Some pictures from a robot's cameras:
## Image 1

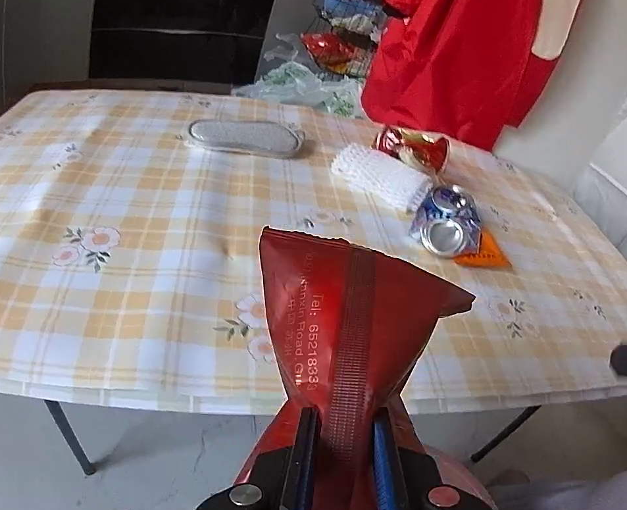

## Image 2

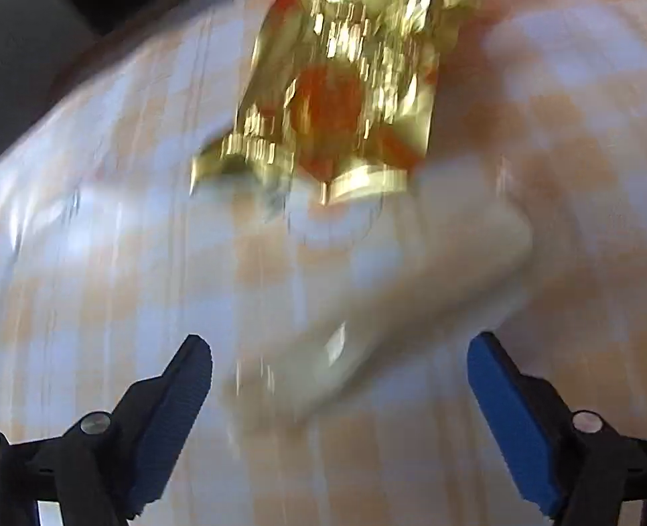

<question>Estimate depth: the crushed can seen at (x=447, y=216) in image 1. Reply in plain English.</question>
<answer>Somewhere near 47.3 cm.</answer>
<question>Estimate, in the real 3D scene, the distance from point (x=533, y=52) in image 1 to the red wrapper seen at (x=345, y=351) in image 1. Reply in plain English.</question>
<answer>I get 78.3 cm.</answer>
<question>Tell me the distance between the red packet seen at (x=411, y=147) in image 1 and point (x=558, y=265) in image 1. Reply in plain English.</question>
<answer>Roughly 28.7 cm.</answer>
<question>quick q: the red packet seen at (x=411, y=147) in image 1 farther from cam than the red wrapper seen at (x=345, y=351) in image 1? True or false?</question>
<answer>True</answer>
